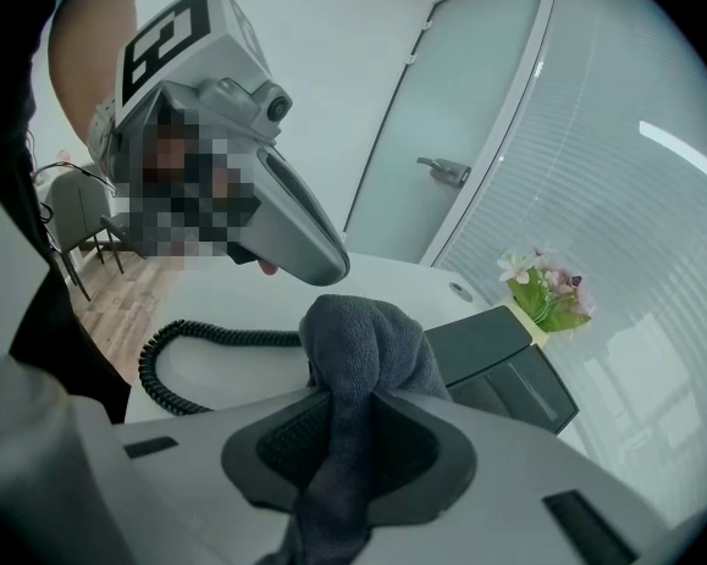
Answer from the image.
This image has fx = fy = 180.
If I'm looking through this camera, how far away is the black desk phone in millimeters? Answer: Somewhere near 111 millimeters.
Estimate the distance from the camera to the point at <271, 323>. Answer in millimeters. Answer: I'd say 167 millimeters.
